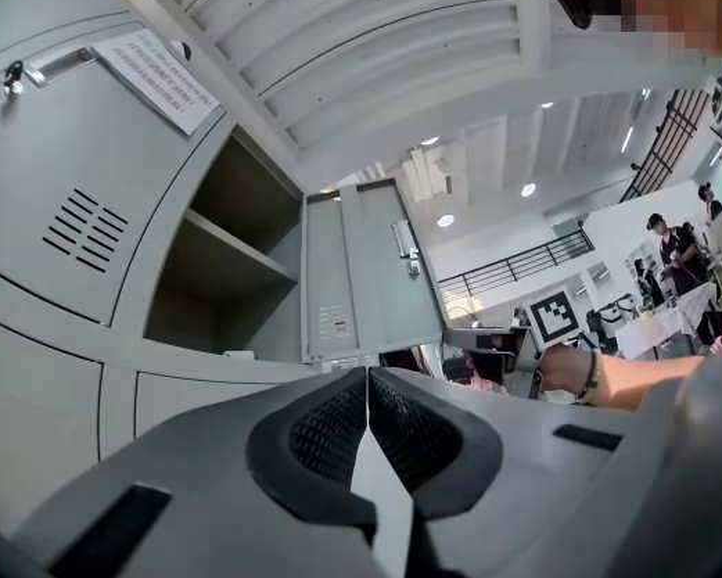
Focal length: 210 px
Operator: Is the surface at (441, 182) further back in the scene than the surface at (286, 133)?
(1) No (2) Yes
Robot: 2
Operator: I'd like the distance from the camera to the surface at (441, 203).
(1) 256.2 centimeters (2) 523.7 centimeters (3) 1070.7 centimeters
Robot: 2
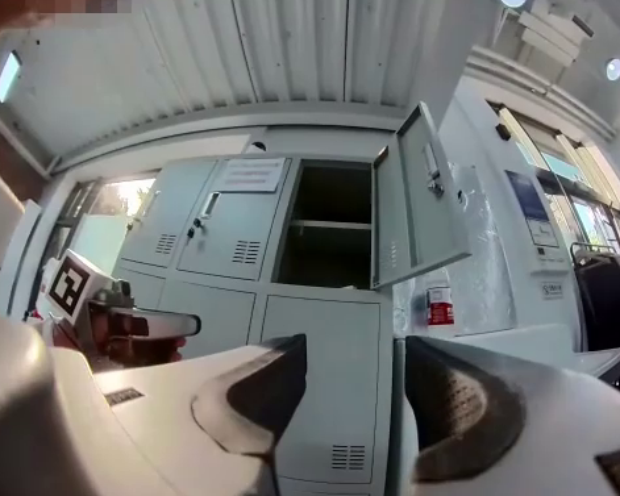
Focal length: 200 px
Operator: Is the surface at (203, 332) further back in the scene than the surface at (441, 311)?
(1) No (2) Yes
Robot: 2
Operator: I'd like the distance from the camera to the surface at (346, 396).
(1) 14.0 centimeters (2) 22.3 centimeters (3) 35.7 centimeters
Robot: 3
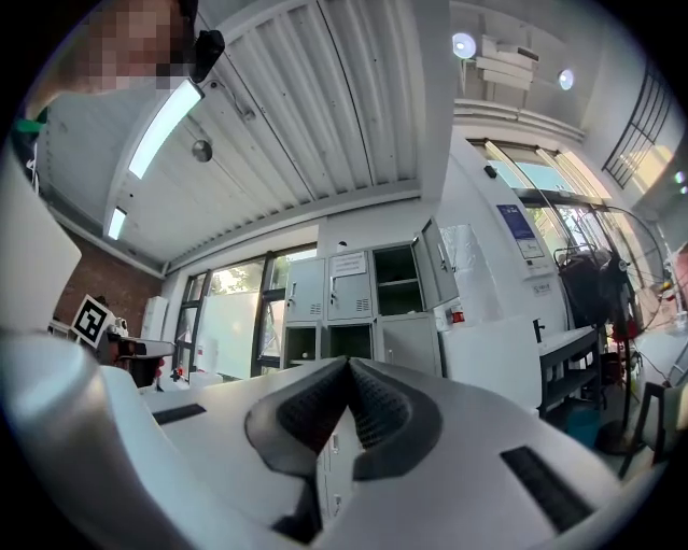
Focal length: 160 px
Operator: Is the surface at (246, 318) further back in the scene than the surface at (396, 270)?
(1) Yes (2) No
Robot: 1
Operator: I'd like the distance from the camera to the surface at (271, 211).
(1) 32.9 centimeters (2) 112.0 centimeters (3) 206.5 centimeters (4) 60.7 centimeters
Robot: 3
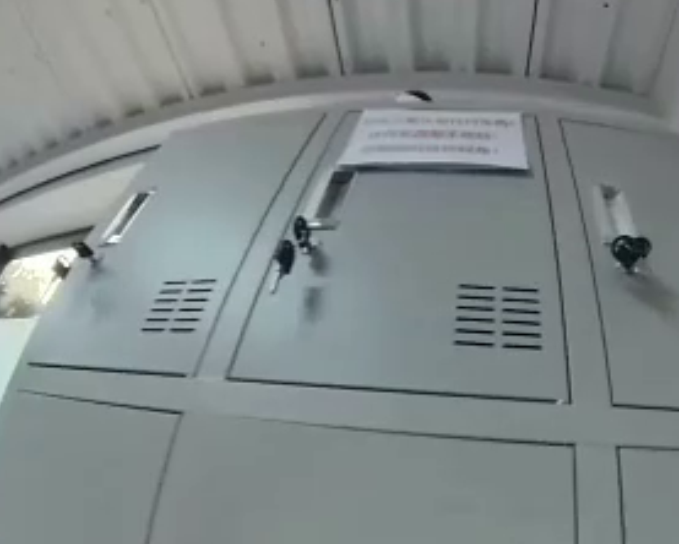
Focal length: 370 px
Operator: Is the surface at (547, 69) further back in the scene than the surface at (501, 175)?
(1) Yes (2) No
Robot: 1
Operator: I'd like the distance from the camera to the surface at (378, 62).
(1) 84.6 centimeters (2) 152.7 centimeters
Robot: 2
